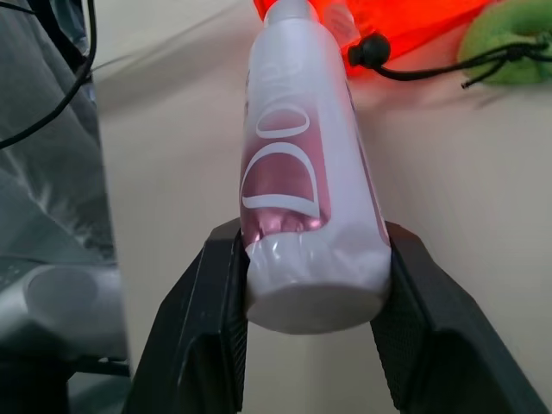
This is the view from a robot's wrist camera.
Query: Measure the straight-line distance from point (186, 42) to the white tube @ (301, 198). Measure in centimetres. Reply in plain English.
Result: Roughly 27.6 centimeters.
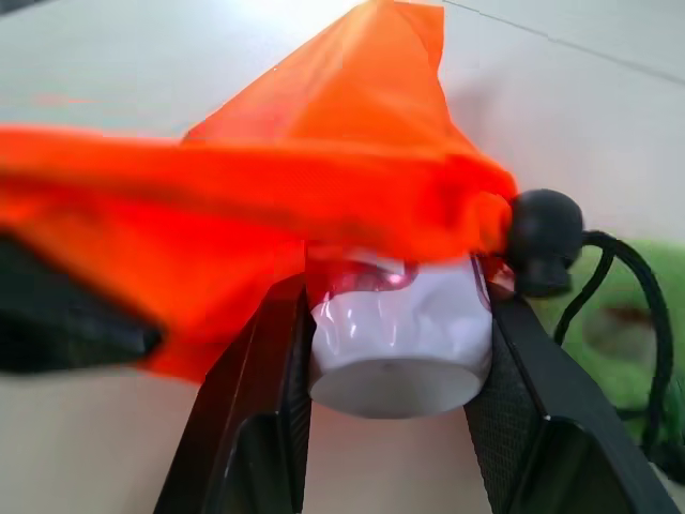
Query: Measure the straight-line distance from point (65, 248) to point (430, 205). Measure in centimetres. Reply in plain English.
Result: Roughly 6.5 centimeters.
